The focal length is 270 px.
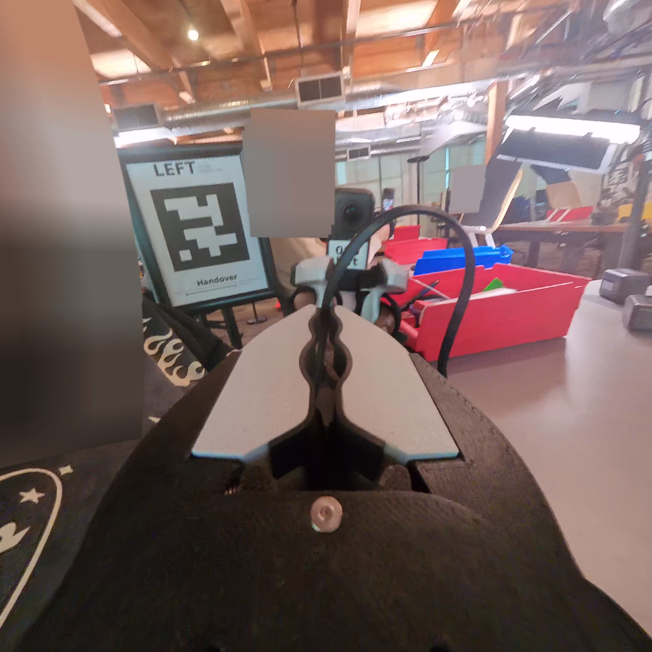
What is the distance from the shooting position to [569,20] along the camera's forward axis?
11.167ft

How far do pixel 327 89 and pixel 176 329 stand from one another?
474.5 centimetres

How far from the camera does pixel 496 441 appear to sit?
0.221ft

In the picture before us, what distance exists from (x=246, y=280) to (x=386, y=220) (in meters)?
0.51

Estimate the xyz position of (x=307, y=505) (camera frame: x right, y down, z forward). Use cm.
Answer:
(-0.4, 3.4, 5.1)

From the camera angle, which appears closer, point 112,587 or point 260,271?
point 112,587

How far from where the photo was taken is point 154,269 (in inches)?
21.15

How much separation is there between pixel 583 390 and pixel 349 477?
32.5 cm

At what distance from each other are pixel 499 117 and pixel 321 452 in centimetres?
609.8

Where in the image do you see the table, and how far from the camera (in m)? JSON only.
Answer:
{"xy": [564, 387], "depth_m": 0.360}

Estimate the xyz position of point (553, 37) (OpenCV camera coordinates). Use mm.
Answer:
(3025, -3848, 3645)

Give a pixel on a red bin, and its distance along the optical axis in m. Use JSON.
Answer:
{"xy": [494, 317], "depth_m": 0.433}

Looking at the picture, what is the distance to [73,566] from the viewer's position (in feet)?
0.15

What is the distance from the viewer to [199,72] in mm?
3830

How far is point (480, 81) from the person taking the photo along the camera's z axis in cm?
387.6

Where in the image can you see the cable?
[423,208]

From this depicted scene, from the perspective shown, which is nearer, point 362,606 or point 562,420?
point 362,606

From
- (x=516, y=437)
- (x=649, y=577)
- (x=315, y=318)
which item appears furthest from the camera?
(x=516, y=437)

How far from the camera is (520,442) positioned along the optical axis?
28.8cm

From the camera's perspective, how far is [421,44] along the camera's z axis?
3872 millimetres
